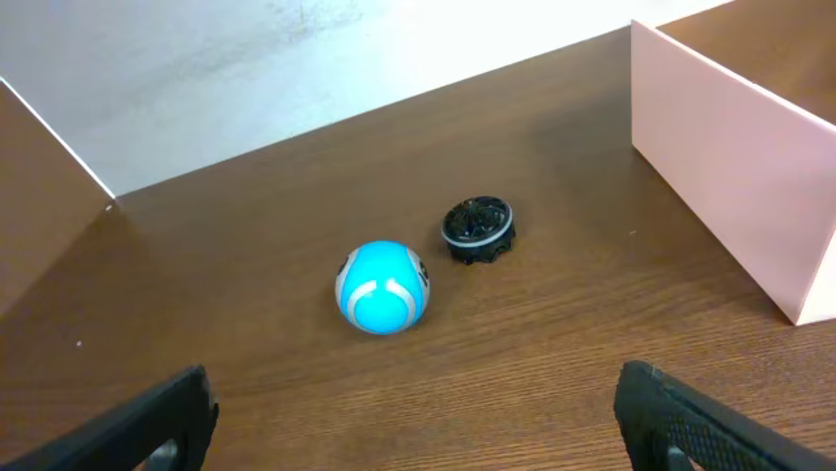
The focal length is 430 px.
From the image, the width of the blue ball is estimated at 5.7 cm.
